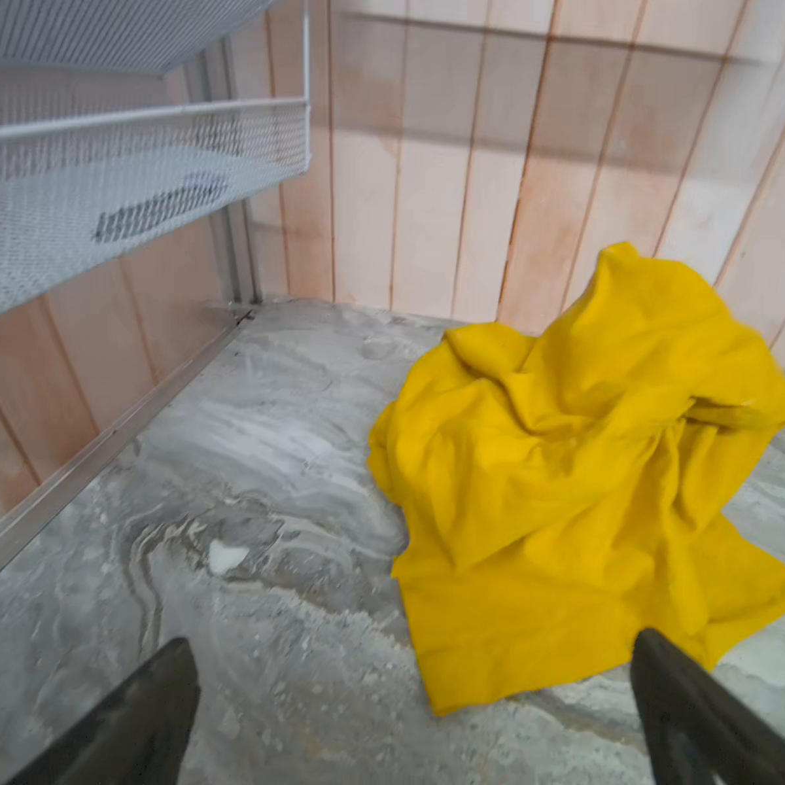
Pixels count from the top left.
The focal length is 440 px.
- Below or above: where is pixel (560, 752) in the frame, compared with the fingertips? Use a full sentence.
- In the frame, pixel (560, 752) is below the fingertips.
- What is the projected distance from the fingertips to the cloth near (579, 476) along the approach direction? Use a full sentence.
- In the pointing direction, the distance still to close between the jaws and the cloth is 9.4 centimeters.
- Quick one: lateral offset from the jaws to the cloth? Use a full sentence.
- The lateral shift required before the jaws line up with the cloth is 7.4 centimeters to the right.
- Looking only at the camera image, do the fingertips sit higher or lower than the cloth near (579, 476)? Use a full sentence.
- In the camera image, the fingertips appear lower than the cloth near (579, 476).
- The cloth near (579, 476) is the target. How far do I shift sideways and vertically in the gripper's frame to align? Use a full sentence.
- To center the cloth near (579, 476) on the tool axis, the gripper moves 7.4 centimeters to the right and 2.3 centimeters down.
